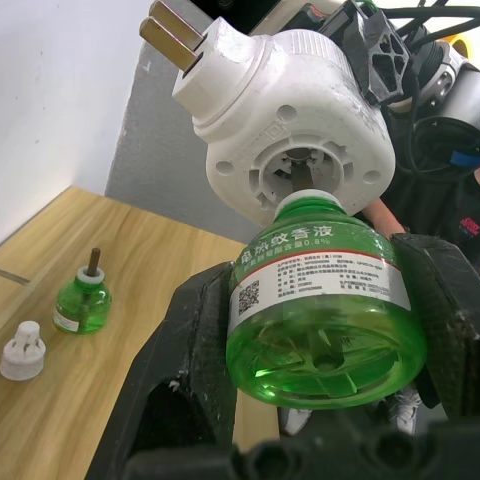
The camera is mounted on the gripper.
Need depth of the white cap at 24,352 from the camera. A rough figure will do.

By my estimate, the white cap at 24,352 is 10 inches from the camera.

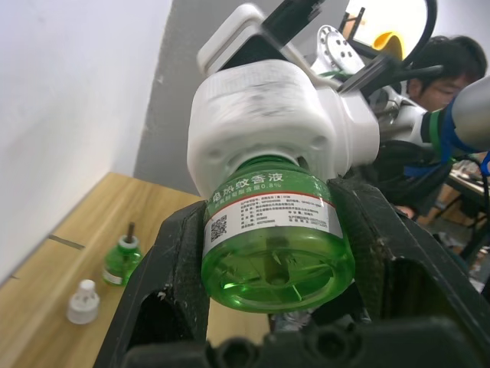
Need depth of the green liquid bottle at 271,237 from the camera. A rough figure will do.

By my estimate, the green liquid bottle at 271,237 is 3 inches from the camera.

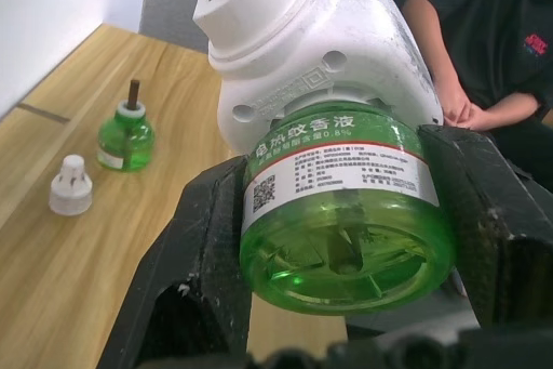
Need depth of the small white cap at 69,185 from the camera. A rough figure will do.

By my estimate, the small white cap at 69,185 is 11 inches from the camera.

